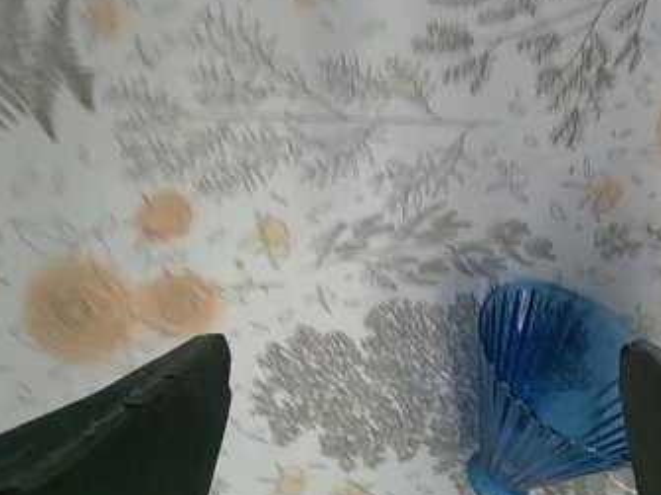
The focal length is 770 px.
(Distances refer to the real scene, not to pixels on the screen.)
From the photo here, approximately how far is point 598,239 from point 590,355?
0.181 feet

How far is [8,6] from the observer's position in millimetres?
307

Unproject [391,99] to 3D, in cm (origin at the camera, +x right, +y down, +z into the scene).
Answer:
(2.6, -6.1, 31.8)

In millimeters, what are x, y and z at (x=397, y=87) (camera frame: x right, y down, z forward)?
(28, -66, 317)

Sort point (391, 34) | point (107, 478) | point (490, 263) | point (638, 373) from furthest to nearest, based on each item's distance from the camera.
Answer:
point (490, 263) → point (391, 34) → point (638, 373) → point (107, 478)

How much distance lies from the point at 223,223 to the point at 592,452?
17.4 centimetres

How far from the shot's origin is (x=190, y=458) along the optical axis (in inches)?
4.90

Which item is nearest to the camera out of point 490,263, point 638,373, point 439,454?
point 638,373

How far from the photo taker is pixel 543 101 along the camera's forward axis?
319mm

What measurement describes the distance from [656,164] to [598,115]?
0.117ft

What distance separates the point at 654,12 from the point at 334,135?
0.475ft

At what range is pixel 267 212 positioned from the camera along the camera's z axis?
0.329m

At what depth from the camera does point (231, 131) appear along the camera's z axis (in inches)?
12.60

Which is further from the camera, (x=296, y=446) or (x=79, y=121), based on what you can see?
(x=296, y=446)

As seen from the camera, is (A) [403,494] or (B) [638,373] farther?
(A) [403,494]

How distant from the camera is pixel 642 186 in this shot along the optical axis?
32.9 centimetres

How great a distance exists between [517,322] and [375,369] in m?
0.067

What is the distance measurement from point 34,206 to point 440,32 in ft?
0.587

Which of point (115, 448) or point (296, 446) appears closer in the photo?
point (115, 448)

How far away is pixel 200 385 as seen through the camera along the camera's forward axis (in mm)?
129

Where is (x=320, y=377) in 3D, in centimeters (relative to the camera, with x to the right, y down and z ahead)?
(-0.4, 5.8, 34.8)

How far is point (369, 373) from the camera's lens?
13.69 inches

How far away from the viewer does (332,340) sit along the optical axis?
1.127 ft
